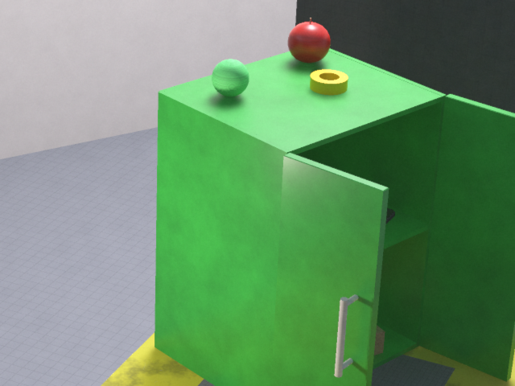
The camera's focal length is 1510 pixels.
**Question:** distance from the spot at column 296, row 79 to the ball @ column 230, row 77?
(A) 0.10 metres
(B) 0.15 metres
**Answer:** B

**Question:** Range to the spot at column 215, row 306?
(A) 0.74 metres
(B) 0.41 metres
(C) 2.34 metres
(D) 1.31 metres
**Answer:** C

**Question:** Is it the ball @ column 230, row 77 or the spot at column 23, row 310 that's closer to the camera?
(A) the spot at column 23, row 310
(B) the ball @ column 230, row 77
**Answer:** B

